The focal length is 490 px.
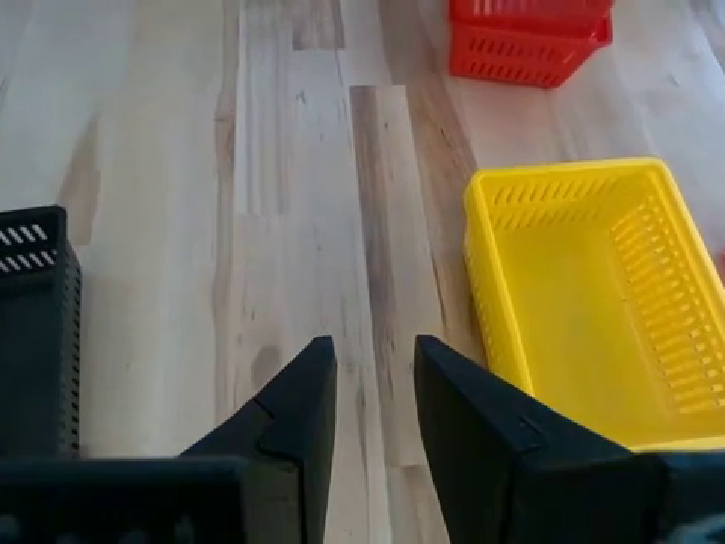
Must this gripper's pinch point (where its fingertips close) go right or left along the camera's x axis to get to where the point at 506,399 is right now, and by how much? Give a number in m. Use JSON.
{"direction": "right", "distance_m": 0.018}

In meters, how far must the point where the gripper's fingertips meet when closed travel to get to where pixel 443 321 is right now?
0.20

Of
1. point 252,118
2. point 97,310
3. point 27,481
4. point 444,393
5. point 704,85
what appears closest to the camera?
point 27,481

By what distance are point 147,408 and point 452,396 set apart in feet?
0.79

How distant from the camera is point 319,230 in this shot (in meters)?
0.33

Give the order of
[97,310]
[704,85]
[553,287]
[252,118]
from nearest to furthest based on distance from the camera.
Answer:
[97,310] < [553,287] < [252,118] < [704,85]

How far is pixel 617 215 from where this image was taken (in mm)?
322

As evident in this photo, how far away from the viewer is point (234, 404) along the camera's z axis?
27.6cm

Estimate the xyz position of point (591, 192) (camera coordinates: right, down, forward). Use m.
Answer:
(0.139, -0.048, 0.308)

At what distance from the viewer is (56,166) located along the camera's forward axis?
328mm

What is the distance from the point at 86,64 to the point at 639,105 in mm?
435

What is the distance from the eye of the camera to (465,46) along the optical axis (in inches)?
14.54

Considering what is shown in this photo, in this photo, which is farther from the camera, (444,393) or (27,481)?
(444,393)

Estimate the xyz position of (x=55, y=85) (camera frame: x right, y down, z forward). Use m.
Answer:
(-0.235, -0.142, 0.357)

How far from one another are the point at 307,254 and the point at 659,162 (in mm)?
216

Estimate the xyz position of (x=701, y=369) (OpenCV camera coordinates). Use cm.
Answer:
(17.7, 5.1, 26.6)

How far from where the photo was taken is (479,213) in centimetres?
26.7

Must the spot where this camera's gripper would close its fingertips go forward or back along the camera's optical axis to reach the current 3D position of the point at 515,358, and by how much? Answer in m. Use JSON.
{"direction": "forward", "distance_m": 0.124}

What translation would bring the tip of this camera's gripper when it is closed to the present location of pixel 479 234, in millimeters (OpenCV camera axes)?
(60, -39, 163)

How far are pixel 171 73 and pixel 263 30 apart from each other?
0.274ft

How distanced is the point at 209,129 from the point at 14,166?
0.14m

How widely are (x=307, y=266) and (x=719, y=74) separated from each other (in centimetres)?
37.9

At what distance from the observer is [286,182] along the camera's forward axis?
33.9cm

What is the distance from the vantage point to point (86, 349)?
0.28m

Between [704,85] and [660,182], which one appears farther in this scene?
[704,85]

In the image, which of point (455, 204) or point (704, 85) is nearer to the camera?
point (455, 204)

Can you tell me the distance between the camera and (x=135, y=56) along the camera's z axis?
0.37 m
